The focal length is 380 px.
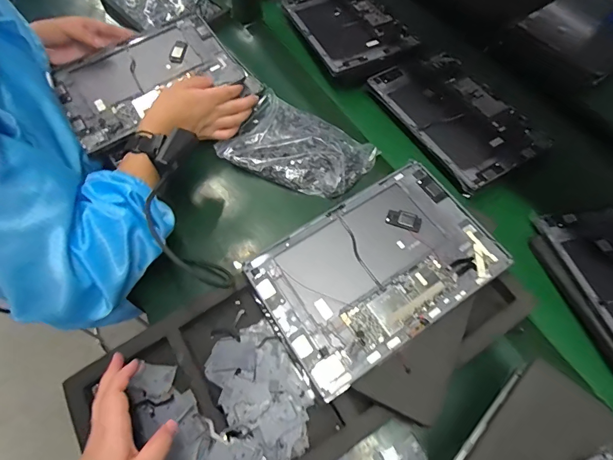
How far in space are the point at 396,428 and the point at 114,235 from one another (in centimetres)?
35.8

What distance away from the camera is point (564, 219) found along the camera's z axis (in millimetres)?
508

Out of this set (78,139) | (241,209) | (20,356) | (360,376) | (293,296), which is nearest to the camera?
(360,376)

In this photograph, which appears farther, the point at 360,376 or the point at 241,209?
the point at 241,209

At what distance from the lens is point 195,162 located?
0.544m

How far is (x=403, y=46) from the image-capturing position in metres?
0.615

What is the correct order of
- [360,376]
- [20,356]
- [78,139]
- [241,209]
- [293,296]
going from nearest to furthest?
[360,376], [293,296], [78,139], [241,209], [20,356]

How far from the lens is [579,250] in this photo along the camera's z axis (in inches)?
18.98

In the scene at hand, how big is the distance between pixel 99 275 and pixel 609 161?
2.171 ft

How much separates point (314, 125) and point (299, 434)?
411 millimetres

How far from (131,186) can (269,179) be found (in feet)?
0.642

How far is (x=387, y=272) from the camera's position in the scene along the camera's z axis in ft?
1.380

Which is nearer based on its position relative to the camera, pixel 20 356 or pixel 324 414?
pixel 324 414

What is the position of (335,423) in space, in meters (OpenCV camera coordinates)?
(0.029, 0.198, 0.392)

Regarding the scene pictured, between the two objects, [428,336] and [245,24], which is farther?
[245,24]

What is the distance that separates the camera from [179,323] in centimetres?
42.6

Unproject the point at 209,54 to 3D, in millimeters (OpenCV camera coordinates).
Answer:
(-150, -270, 591)

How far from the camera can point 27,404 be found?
109.7 centimetres

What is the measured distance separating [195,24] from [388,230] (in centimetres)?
45.4

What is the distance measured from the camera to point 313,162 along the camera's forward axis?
0.553 m

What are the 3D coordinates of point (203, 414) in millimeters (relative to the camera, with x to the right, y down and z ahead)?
(-104, 187, 388)

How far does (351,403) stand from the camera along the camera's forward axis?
38.5 cm

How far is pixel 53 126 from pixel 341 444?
1.593 ft
